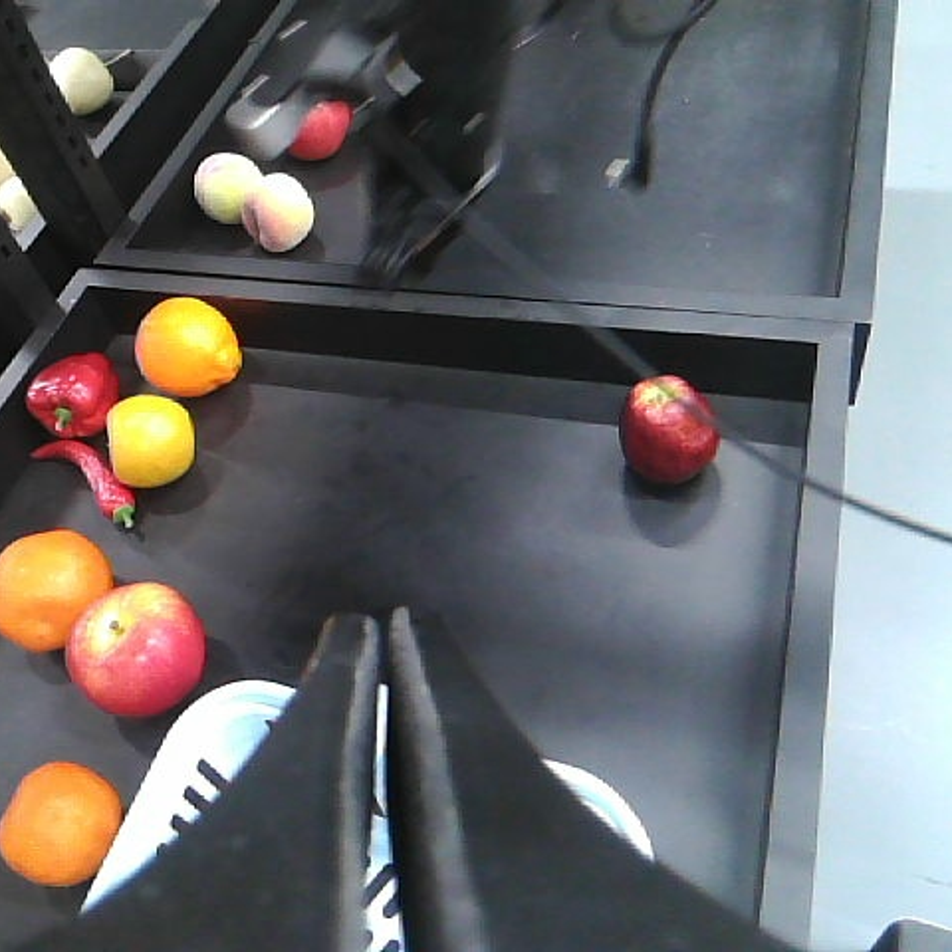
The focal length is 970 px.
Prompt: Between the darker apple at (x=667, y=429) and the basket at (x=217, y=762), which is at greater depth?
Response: darker apple

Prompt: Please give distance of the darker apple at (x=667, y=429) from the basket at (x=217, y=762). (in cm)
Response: 38.8

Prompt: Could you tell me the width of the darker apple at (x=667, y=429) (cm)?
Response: 6.9

